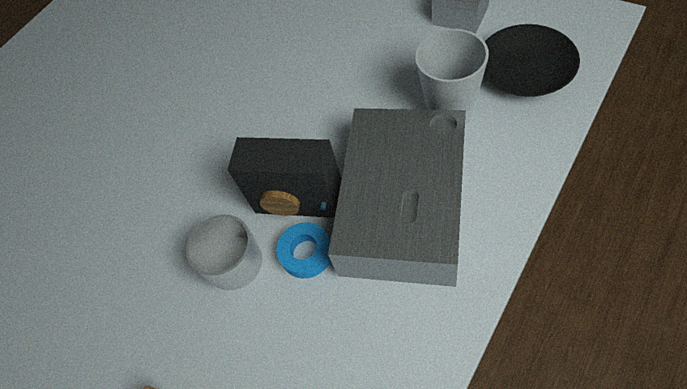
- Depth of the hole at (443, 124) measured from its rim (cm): 1 cm
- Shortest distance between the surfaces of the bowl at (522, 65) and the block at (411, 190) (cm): 8 cm
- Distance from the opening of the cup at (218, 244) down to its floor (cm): 5 cm
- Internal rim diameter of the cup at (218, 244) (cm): 7 cm
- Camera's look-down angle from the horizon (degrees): 59 deg
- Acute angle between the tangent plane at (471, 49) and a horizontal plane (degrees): 83 deg
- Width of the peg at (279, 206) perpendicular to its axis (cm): 5 cm
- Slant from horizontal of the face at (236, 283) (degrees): 86 deg
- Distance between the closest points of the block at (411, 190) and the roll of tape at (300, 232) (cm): 1 cm
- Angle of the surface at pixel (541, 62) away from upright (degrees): 90 deg
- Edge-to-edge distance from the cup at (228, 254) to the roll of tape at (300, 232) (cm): 2 cm
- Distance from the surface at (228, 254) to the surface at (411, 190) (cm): 24 cm
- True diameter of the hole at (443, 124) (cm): 3 cm
